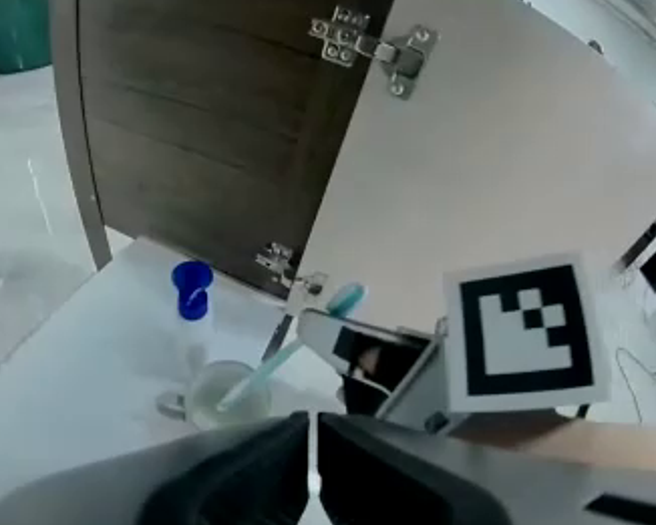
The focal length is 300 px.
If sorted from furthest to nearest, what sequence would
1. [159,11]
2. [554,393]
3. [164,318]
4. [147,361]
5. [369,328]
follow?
[164,318], [147,361], [159,11], [369,328], [554,393]

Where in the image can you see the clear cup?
(216, 395)

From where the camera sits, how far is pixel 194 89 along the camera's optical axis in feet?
0.99

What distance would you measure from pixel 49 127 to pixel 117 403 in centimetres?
147.2

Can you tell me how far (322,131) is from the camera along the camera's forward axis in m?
0.30

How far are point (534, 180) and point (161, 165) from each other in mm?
453

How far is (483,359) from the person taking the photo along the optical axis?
0.12 meters

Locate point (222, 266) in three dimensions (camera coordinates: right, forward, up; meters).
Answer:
(-0.171, 0.471, -0.007)

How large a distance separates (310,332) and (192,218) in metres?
0.32

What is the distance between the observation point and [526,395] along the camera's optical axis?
0.338 feet

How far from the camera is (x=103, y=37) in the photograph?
27.0cm

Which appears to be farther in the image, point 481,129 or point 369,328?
point 481,129

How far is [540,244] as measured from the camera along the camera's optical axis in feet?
1.02

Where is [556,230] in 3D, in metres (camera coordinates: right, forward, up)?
(0.255, 0.296, 0.036)

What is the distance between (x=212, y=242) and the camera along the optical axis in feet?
1.45

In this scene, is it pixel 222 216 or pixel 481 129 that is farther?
pixel 222 216

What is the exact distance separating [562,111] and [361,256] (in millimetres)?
259

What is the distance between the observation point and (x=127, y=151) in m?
0.37
